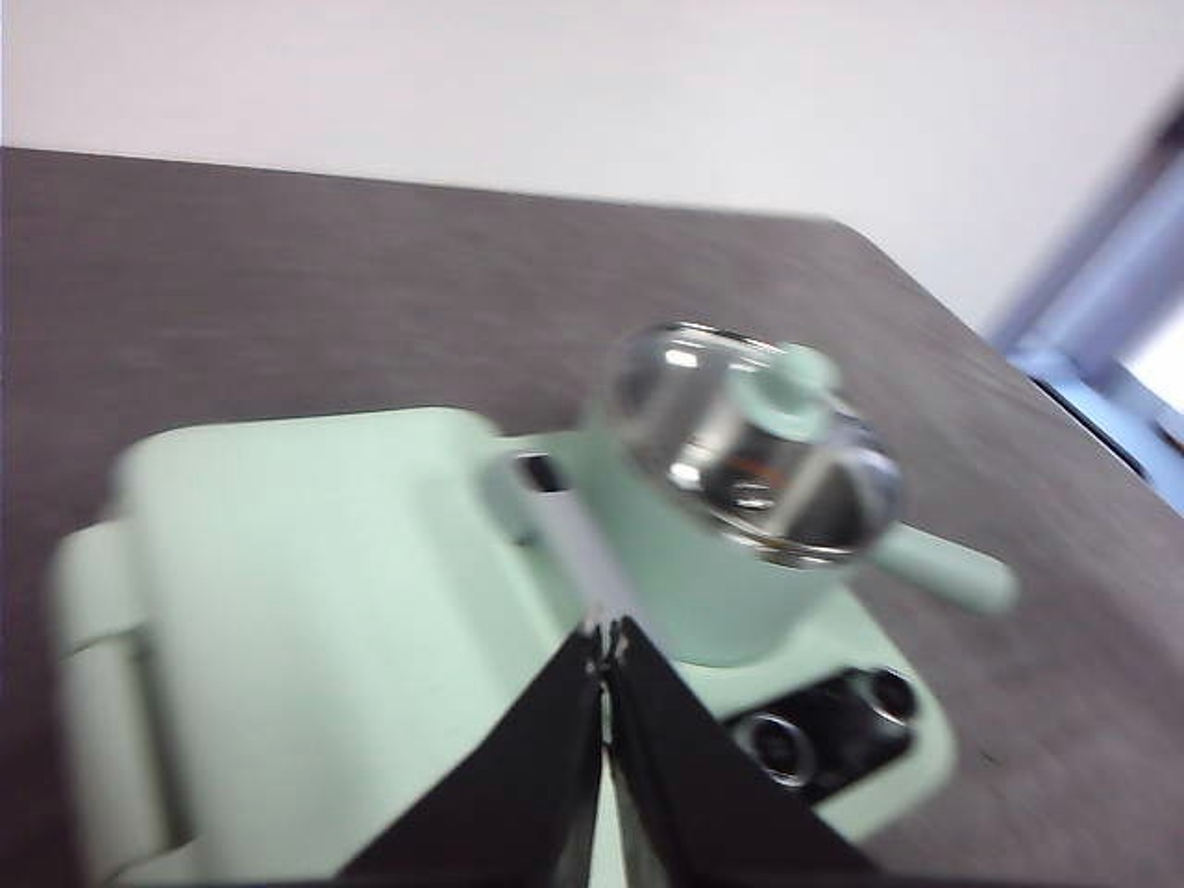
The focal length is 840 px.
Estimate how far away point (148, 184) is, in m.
0.61
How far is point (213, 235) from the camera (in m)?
0.59
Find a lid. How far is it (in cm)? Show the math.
Location: (733, 420)
Edges: (628, 337), (883, 528)
Size in pixels = sqrt((883 - 628)**2 + (528 - 337)**2) = 319 px
Physical size ~ 15.1 cm
Distance = focal length * physical size / size in pixels = 840 * 15.1 / 319 = 39.8 cm
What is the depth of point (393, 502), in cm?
36.0
